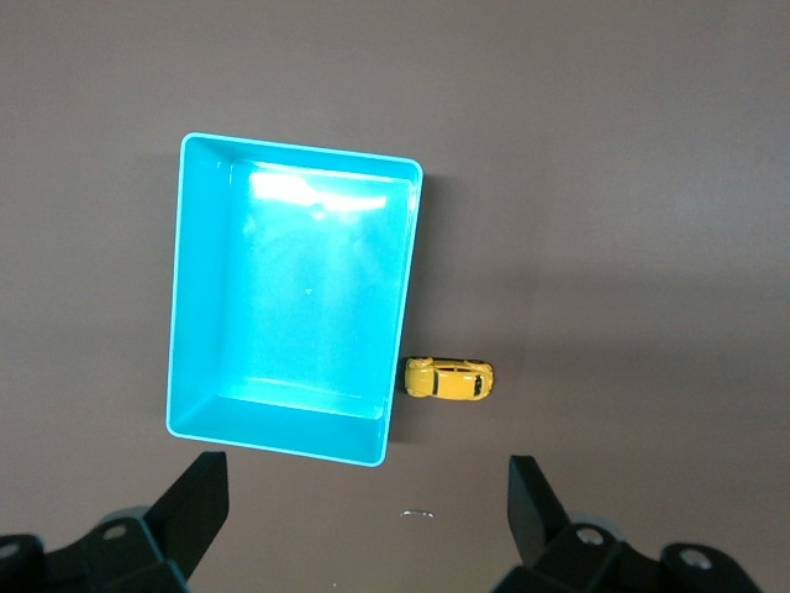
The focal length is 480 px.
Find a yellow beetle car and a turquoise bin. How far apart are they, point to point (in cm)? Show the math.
Yellow beetle car: pixel (442, 377), depth ≈ 56.4 cm
Turquoise bin: pixel (294, 235), depth ≈ 57.8 cm
Difference in the image plane ≈ 24.5 cm
Depth difference = 57.8 - 56.4 = 1.4 cm
Straight-line distance = √(difference in the image plane² + depth difference²) = √(24.5² + 1.4²) = 24.5 cm
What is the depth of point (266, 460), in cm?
62.6
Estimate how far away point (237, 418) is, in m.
0.568
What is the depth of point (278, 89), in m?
0.553
